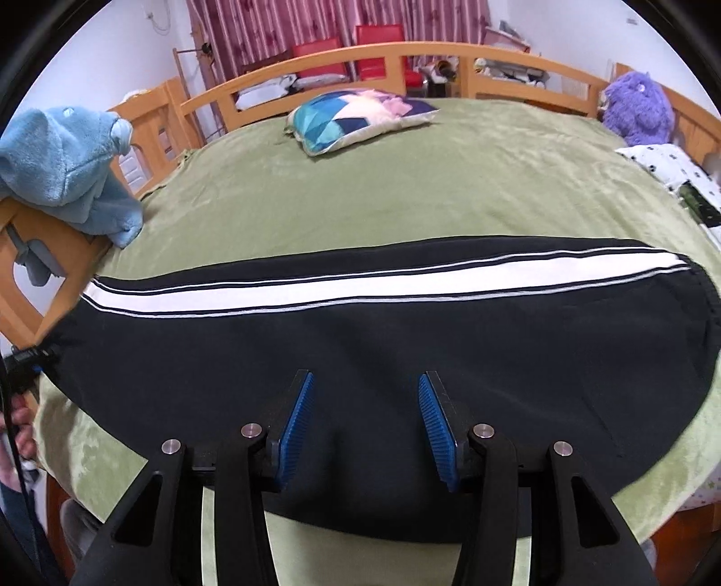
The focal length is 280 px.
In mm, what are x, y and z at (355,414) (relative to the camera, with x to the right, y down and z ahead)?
(-8, 77, 191)

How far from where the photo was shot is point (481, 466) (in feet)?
0.211

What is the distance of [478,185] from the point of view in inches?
15.48

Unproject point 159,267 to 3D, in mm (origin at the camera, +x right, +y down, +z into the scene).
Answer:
(-363, -69, 387)

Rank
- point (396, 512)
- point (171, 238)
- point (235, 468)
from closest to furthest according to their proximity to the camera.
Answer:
point (235, 468), point (396, 512), point (171, 238)

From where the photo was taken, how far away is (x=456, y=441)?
7.3 cm

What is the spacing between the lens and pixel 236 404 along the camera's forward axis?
0.683 ft

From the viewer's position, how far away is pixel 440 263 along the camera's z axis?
0.875 ft

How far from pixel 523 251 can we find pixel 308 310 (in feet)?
0.735

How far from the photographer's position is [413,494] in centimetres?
14.7

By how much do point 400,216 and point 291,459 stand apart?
0.334 metres

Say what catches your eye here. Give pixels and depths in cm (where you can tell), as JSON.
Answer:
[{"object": "bed", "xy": [405, 189], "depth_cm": 39.9}, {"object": "spotted cloth", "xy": [662, 164]}, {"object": "patterned cushion", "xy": [360, 119], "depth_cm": 52.0}, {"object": "purple plush toy", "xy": [637, 107]}]

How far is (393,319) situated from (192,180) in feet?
2.615

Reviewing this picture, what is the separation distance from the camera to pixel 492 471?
0.192 feet

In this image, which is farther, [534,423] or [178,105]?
[178,105]

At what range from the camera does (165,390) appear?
0.225 meters

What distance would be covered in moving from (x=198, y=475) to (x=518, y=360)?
0.683 feet

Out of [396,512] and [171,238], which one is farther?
[171,238]
